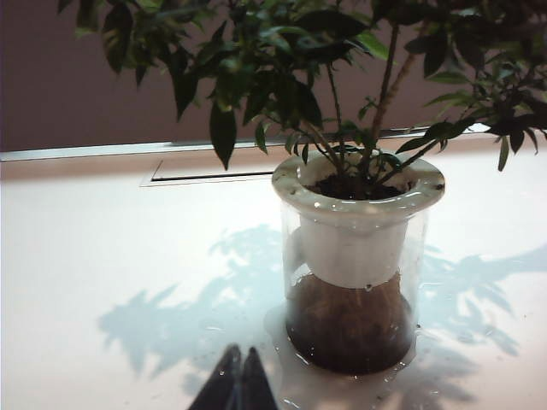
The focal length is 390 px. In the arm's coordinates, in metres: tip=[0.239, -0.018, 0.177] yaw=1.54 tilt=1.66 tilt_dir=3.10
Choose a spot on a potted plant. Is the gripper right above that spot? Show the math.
Potted plant: pixel (355, 273)
Where the gripper would land: below the image
Error right in the image ≈ 0.052 m
Error up in the image ≈ 0.141 m
Image right, in the arm's axes = (cos(yaw), sin(yaw)) = (cos(1.54), sin(1.54)) = (0.031, 1.000)
Image up, in the arm's axes = (-sin(yaw), cos(yaw)) = (-1.000, 0.031)
Move = error right × image right + error up × image up = 0.052 × (0.031, 1.000) + 0.141 × (-1.000, 0.031) = (-0.139, 0.056) m
Target = tip + move = (0.239, -0.018) + (-0.139, 0.056) = (0.100, 0.038) m
Distance to move = √((-0.139)² + 0.056²) = 0.150 m
Lined up (within 0.02 m)? 0.150 ≥ 0.02, so no
